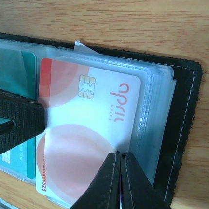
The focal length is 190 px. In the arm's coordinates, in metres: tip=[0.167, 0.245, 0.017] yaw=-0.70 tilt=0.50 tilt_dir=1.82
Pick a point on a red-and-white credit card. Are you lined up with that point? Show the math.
Red-and-white credit card: at (92, 121)
Where the gripper would land: (128, 153)
Gap right in the picture: about -0.015 m
Gap up in the picture: about 0.020 m
Picture right, in the arm's axes = (cos(yaw), sin(yaw)) = (cos(-0.70), sin(-0.70)) = (0.765, -0.644)
Picture up, in the arm's axes = (-sin(yaw), cos(yaw)) = (0.644, 0.765)
Move = gap right * picture right + gap up * picture up = -0.015 * (0.765, -0.644) + 0.020 * (0.644, 0.765) = (0.001, 0.025) m
Target = tip + move = (0.167, 0.245) + (0.001, 0.025) = (0.168, 0.270) m
Distance to move = sqrt(0.001^2 + 0.025^2) = 0.025 m
Lined up (within 0.02 m)? 0.025 >= 0.02, so no
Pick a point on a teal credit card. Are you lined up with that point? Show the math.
Teal credit card: at (2, 73)
Where the gripper would land: (128, 153)
Gap right in the picture: about -0.084 m
Gap up in the picture: about 0.043 m
Picture right, in the arm's axes = (cos(yaw), sin(yaw)) = (cos(-0.70), sin(-0.70)) = (0.765, -0.644)
Picture up, in the arm's axes = (-sin(yaw), cos(yaw)) = (0.644, 0.765)
Move = gap right * picture right + gap up * picture up = -0.084 * (0.765, -0.644) + 0.043 * (0.644, 0.765) = (-0.037, 0.087) m
Target = tip + move = (0.167, 0.245) + (-0.037, 0.087) = (0.130, 0.332) m
Distance to move = sqrt((-0.037)^2 + 0.087^2) = 0.095 m
Lined up (within 0.02 m)? 0.095 >= 0.02, so no
